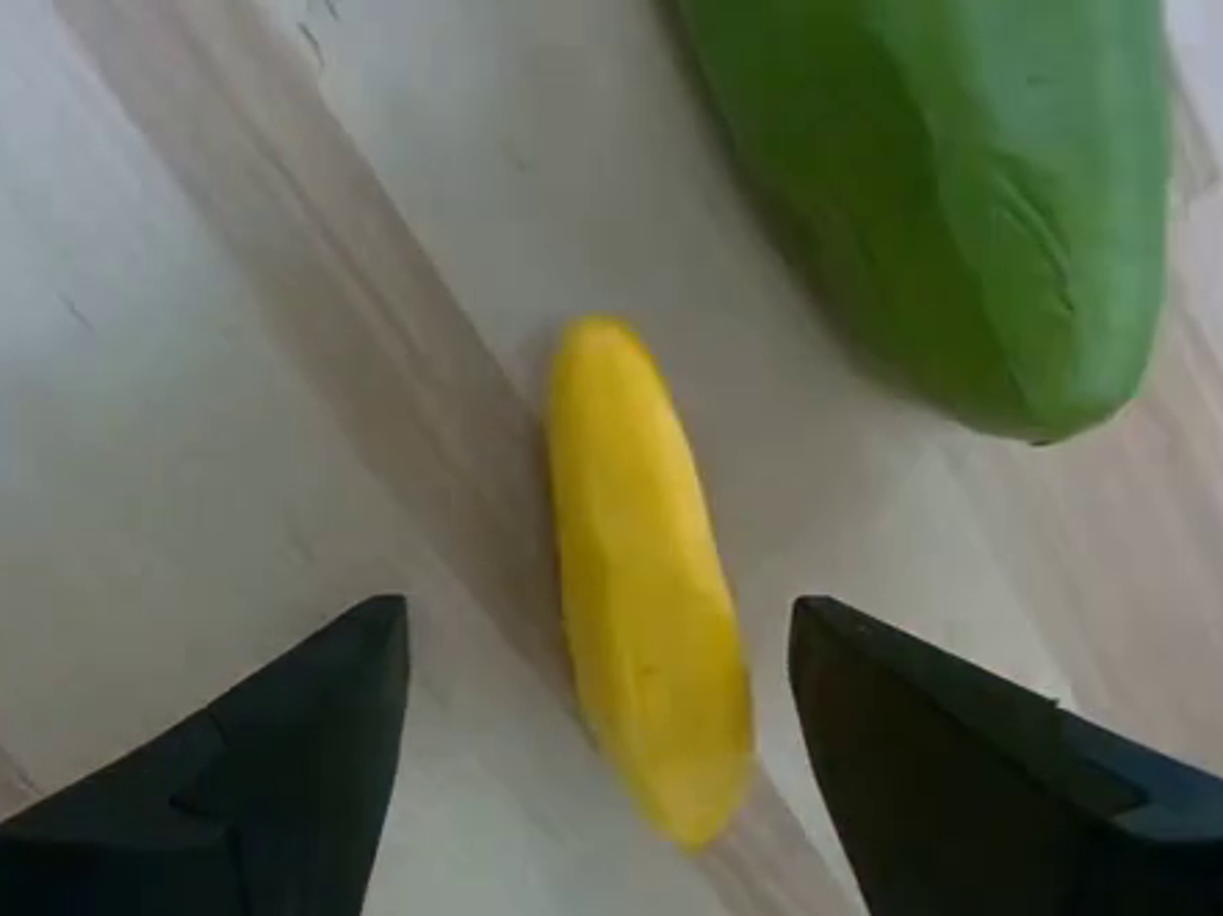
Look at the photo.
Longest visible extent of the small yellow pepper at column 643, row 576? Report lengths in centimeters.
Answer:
around 6.5 centimeters
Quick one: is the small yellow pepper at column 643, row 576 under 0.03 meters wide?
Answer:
yes
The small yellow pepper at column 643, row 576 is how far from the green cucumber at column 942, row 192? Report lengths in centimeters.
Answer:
Around 4.9 centimeters.
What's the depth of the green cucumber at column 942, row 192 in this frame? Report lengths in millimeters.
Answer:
Somewhere near 85 millimeters.
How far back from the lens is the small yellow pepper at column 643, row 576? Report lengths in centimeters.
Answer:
I'd estimate 10.0 centimeters.
